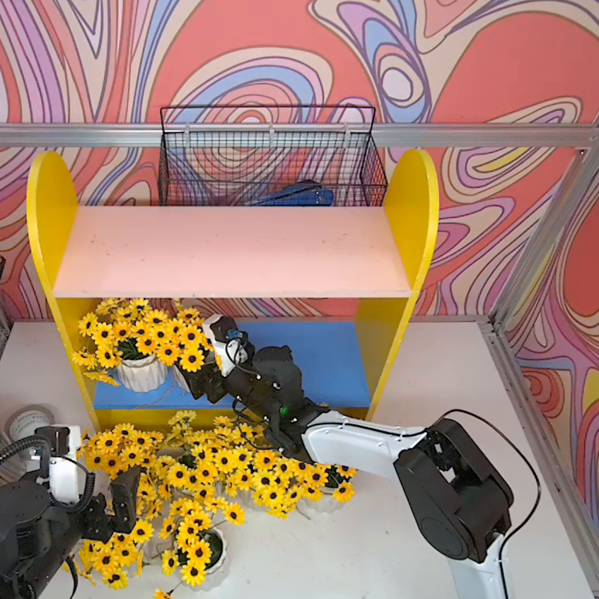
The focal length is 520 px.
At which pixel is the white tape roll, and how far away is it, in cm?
(23, 421), 102.0 cm
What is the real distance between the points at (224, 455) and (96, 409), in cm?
25.3
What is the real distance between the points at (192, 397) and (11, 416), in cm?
39.7
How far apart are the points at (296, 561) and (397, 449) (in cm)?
37.6
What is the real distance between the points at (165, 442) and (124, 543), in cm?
17.7
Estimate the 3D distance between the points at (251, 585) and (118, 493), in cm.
35.8
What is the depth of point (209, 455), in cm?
82.9
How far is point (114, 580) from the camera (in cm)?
74.3
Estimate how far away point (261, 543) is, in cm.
89.2
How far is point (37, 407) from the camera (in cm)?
103.6
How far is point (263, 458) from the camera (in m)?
0.829
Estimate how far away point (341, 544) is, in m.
0.892
